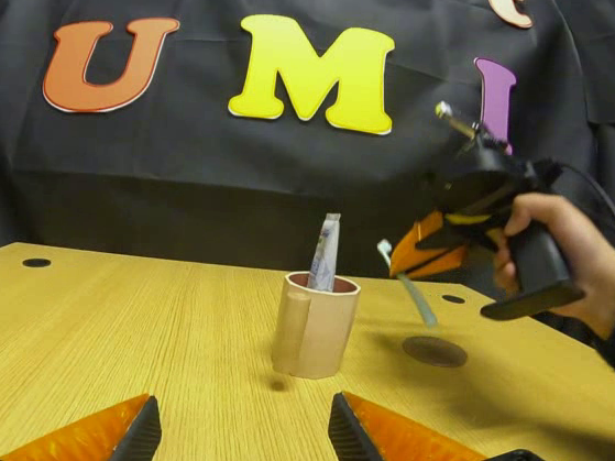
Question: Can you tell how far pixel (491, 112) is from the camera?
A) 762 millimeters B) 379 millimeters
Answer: A

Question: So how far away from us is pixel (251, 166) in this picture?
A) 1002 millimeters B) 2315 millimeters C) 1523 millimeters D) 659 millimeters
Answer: D

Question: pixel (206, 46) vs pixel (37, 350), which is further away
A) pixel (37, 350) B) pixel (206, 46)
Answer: B

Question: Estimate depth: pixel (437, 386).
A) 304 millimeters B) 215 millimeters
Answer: A

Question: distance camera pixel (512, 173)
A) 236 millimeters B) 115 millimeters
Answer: A

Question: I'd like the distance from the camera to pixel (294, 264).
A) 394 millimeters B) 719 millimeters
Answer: B

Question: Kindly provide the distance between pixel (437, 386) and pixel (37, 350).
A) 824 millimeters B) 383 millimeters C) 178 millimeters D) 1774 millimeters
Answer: B

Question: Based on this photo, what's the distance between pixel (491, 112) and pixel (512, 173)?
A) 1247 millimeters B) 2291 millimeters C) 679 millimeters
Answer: C

